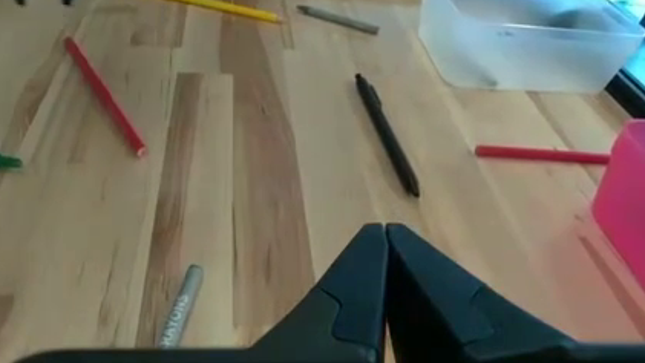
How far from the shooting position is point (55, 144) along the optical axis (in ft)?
1.047

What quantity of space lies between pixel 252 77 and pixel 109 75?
4.25 inches

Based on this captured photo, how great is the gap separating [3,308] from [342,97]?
0.872ft

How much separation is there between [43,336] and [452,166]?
266mm

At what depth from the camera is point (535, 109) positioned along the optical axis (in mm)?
429

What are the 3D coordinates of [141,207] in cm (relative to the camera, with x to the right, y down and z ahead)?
(-10.4, 1.5, 29.2)

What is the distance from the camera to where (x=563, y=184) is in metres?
0.358

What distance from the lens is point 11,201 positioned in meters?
0.282

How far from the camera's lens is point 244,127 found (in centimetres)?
35.8

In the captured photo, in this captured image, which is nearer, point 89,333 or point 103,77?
point 89,333

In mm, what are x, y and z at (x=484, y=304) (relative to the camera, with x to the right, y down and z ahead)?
(23, 17, 69)

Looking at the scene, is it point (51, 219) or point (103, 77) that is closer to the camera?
point (51, 219)

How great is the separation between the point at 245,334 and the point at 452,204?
160 millimetres

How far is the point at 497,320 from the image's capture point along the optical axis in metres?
0.064

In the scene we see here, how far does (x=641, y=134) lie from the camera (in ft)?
1.029

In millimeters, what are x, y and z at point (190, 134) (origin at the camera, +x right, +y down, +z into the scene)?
(-90, -33, 344)

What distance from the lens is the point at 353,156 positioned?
349 millimetres

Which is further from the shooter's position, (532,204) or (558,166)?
(558,166)

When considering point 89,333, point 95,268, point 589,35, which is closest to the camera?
point 89,333

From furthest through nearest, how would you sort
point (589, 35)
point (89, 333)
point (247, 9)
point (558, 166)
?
point (247, 9)
point (589, 35)
point (558, 166)
point (89, 333)

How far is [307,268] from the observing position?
27.6cm

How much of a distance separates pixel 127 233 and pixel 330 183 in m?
0.126

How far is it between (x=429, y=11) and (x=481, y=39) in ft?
0.263
